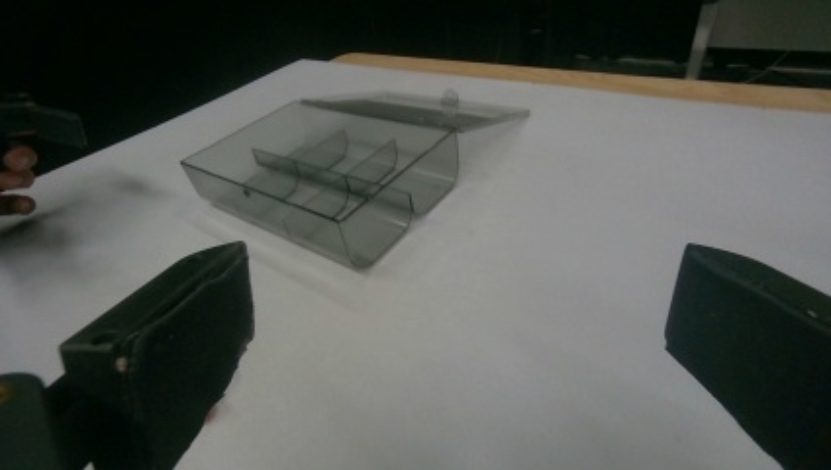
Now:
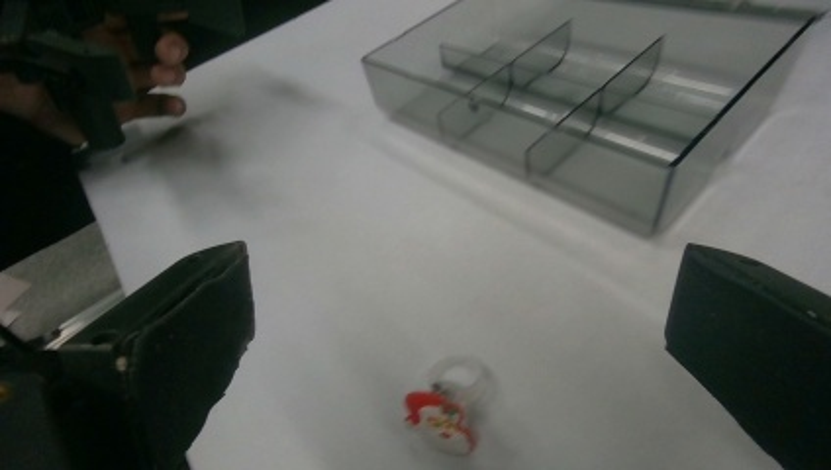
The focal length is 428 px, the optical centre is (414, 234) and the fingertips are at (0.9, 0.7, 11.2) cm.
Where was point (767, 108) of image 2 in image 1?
[454, 182]
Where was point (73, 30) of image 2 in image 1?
out of view
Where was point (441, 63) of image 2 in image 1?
[256, 162]
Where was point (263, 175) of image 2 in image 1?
[100, 254]
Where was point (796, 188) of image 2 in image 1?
[454, 232]
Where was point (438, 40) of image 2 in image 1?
[250, 145]
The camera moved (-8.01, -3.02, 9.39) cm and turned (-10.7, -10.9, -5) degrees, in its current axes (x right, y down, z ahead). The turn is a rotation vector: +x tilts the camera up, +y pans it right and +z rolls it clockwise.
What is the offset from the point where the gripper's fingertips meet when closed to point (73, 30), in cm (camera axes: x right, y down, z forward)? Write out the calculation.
In image 1: out of view, so can't triangulate
Depth by eye ≈ 21.6 cm
Right of the camera ≈ -17.4 cm
Down from the camera ≈ -10.4 cm
From the fingertips = (right, down, depth) - fingertips = (-17.4, -10.4, 21.6) - (0.9, 0.7, 11.2) = (-18.3, -11.1, 10.4) cm
If I closed now, would that point be between the fingertips? no
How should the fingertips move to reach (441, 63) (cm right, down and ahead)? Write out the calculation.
In image 1: (256, 162)
Lens distortion: small
Without the rotation = (256, 162) rotated by (10.7, 10.9, 5) degrees = (348, 72)
Disparity in x = 348 - 441 = -93 px
Pixels from centre = 348 - 414 = -66 px
Depth = (focal length × move right - pixels from centre × move ahead) / disparity = (428 × (-8.01) - (-66) × 9.39) / (-93) = (-3428.28 - (-619.74)) / (-93) = -2808.54 / (-93) = 30.2 cm
Right of the camera = (x - centre x) × depth / focal length = (441 - 414) × 30.2 / 428 = 1.9 cm
Down from the camera = (y - centre y) × depth / focal length = (63 - 234) × 30.2 / 428 = -12.1 cm
From the fingertips = (right, down, depth) - fingertips = (1.9, -12.1, 30.2) - (0.9, 0.7, 11.2) = (1.0, -12.8, 19.0) cm
If I closed now, would that point be between the fingertips? no
